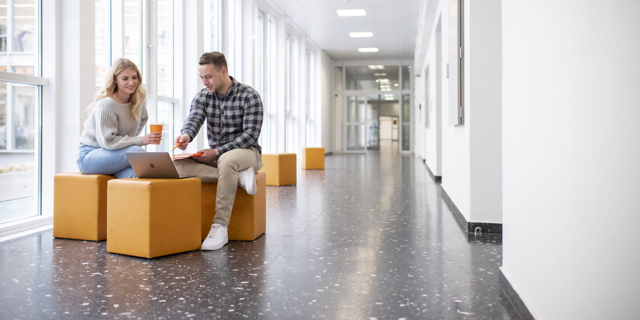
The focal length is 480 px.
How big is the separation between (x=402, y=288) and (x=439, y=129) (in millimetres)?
6252

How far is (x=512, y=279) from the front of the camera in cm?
205

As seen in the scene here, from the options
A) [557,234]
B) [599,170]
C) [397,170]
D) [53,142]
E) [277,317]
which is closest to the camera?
[599,170]

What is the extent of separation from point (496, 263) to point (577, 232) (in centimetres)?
143

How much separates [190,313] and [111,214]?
1.20 m

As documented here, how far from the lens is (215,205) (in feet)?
10.2

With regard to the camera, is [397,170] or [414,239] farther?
[397,170]

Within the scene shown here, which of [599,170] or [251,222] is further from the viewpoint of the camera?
[251,222]

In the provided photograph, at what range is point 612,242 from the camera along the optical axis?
3.89 ft

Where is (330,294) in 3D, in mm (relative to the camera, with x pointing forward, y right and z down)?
(2143, 45, 606)

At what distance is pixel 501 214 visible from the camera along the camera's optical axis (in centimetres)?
353

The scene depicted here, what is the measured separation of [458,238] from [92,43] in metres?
3.56

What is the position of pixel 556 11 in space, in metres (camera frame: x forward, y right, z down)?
(1.45, 0.72, -0.45)

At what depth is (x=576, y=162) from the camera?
4.34ft

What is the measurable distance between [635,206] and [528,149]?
659 mm

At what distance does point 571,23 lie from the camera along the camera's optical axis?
1.34 meters

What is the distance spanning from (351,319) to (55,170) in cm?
335

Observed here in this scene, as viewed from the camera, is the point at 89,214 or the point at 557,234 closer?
the point at 557,234

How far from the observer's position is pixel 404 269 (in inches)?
101

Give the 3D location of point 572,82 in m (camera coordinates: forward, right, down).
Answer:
(1.33, 0.71, -0.22)

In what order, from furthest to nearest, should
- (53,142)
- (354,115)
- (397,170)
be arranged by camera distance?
(354,115), (397,170), (53,142)

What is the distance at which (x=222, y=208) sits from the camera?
306 centimetres

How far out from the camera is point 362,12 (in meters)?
11.4
